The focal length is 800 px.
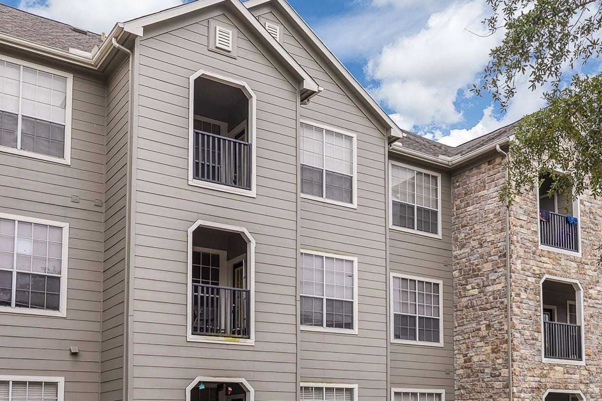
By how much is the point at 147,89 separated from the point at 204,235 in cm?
324

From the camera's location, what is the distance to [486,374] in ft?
64.5

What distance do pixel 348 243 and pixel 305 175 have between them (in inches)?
72.1

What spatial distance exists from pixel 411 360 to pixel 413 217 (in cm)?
375

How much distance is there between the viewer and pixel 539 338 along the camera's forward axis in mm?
20006

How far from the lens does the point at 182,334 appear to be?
49.0 feet

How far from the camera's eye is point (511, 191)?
1688 centimetres

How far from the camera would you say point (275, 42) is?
56.7 ft

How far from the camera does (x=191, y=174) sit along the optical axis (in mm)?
15818

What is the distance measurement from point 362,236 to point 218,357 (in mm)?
5041

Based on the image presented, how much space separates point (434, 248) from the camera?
20.9m

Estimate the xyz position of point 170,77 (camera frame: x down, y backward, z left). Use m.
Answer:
(-2.39, -16.06, 2.51)

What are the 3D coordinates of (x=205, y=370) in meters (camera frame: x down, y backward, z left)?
(3.20, -15.03, 1.78)

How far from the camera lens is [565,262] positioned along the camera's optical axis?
2133 cm

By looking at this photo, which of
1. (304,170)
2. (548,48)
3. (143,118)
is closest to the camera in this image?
(548,48)

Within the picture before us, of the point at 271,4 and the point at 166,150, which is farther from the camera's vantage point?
the point at 271,4

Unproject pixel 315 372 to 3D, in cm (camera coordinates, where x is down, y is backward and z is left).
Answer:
(375, -1721, -32)

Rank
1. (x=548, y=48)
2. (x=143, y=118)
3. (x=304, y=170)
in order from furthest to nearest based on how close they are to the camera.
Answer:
(x=304, y=170)
(x=143, y=118)
(x=548, y=48)

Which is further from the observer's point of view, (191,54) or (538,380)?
(538,380)

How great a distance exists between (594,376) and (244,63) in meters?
12.7

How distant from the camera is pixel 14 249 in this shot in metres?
14.8

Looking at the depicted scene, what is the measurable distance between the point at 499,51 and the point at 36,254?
8959 mm

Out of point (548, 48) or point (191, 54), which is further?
point (191, 54)
